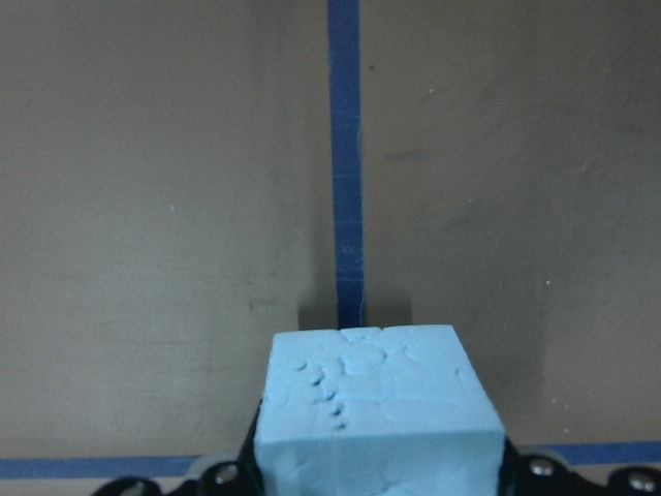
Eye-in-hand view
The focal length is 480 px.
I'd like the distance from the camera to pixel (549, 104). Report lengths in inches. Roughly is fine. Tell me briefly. Depth: 6 inches.
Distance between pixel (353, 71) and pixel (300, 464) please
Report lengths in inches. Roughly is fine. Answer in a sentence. I get 5 inches.
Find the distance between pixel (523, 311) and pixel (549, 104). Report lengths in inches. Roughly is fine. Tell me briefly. Just about 3 inches.
